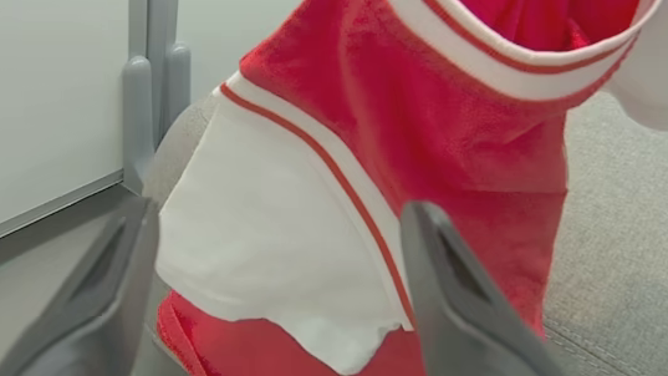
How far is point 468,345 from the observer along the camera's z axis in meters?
0.081

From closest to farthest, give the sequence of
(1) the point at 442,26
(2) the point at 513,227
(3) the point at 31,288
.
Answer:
(1) the point at 442,26 < (2) the point at 513,227 < (3) the point at 31,288

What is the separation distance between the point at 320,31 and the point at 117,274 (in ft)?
0.433

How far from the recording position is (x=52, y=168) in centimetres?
70.3

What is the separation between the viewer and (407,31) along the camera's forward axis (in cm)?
16.5

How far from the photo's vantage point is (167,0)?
736 mm

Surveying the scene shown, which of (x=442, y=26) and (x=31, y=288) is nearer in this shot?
(x=442, y=26)

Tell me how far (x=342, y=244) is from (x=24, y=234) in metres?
0.667

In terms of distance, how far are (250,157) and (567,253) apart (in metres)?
0.231

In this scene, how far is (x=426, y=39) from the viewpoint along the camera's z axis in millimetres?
164

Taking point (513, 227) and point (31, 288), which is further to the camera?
point (31, 288)

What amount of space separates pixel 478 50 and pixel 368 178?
0.239 ft

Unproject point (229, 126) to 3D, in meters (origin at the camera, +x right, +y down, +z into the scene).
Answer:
(-0.039, -0.024, 0.228)

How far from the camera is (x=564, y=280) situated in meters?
0.369

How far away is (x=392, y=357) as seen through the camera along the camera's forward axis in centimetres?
32.4

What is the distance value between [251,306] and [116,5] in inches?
20.35

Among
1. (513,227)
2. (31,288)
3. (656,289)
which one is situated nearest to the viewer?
(513,227)

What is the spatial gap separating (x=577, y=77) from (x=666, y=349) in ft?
0.782

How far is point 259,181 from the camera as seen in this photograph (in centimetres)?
24.4

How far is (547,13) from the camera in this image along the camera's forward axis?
7.68 inches

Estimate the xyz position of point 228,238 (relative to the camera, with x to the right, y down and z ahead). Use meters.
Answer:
(-0.045, 0.022, 0.265)

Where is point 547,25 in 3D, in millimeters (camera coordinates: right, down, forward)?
(67, -51, 197)
